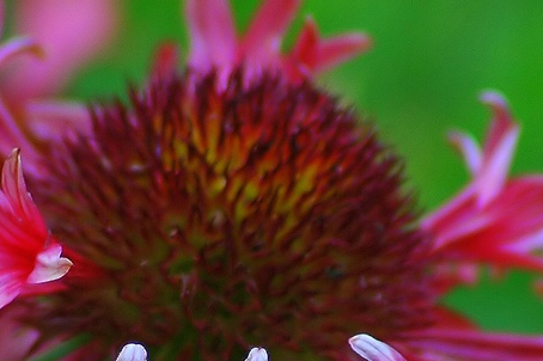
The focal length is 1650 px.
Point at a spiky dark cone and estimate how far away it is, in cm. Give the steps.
Pixel: (235, 227)
Endpoints: (34, 191), (425, 256)
Apparent span = √((425 − 34)² + (256 − 191)²) = 396 px
Actual span ≈ 3.3 cm
Depth = focal length × actual span / apparent span = 1650 × 3.3 / 396 = 13.8 cm
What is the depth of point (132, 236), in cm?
13.7
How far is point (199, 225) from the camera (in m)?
0.136
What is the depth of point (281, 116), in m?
0.145
